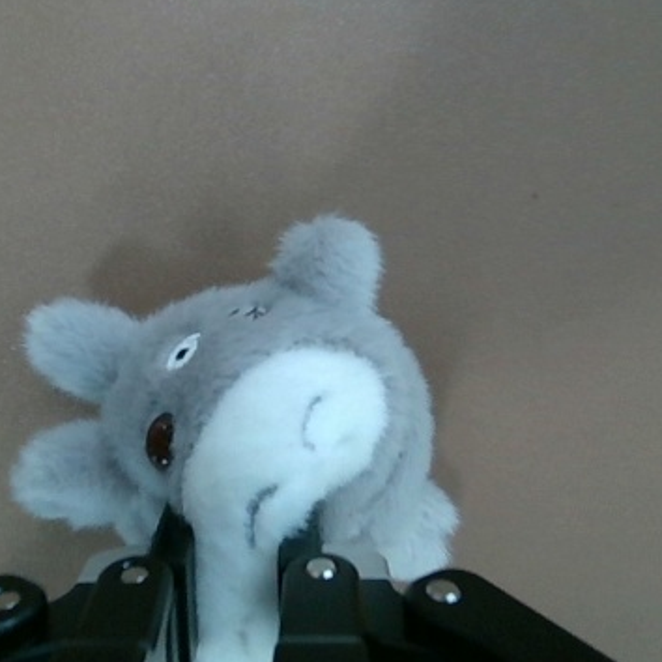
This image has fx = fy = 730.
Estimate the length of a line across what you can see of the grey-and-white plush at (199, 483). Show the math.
Real size ≈ 8.5 cm
Opposite edges: (69, 525), (433, 411)
Size in pixels = √((433 - 69)² + (525 - 411)²) = 381 px
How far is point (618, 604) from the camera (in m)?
0.216
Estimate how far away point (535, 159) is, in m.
0.197
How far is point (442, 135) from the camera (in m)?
0.195
